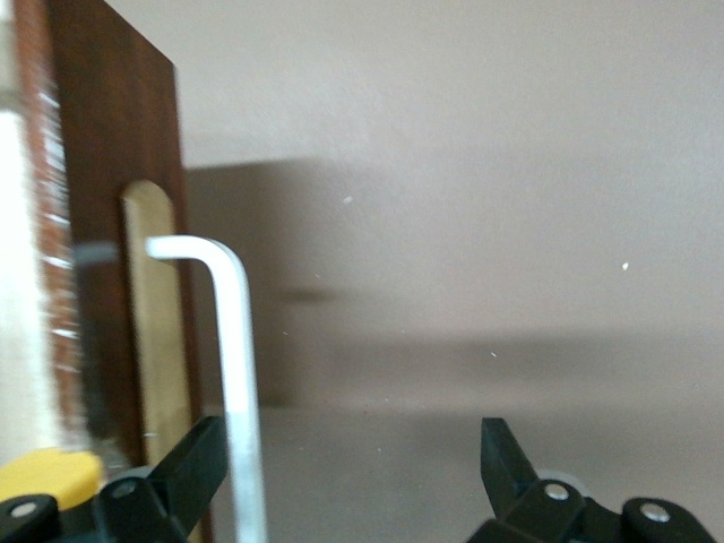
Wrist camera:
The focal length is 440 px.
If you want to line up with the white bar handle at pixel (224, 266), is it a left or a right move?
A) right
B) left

B)

